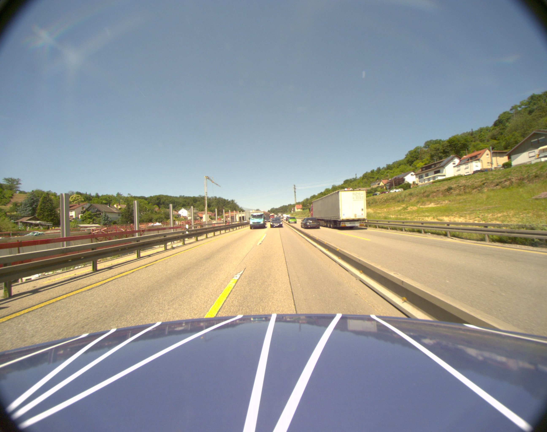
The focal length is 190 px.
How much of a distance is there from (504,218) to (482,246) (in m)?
13.4

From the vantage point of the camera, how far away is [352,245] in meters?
10.1

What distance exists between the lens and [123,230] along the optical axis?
1555 inches

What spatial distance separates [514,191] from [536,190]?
4.92 m

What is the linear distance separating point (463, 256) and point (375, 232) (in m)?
9.28

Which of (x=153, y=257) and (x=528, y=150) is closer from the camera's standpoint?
(x=153, y=257)

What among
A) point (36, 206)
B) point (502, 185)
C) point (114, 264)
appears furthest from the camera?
point (36, 206)

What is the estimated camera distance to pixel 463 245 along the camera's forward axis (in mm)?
9038

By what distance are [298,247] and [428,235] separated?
9.43 m

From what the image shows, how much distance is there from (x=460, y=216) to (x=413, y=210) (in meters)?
13.2

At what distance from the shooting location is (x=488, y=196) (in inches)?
1261

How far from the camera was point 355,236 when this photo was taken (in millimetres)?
14038

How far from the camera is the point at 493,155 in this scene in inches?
2350

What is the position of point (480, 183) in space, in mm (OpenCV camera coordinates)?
(42688, -7242, 39805)

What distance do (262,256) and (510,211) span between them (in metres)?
25.1

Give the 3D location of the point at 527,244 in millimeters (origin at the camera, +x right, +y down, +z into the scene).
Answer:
(10292, 1062, 7819)

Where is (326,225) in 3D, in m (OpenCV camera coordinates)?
(6.56, 0.94, 24.10)

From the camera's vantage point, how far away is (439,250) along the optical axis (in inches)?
320

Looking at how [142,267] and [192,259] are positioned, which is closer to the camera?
[142,267]

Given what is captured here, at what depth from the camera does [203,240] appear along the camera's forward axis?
15466 mm

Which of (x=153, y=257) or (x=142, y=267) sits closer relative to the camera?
(x=142, y=267)

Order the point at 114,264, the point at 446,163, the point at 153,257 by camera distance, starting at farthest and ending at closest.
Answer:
the point at 446,163 > the point at 153,257 > the point at 114,264

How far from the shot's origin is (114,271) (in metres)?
6.63
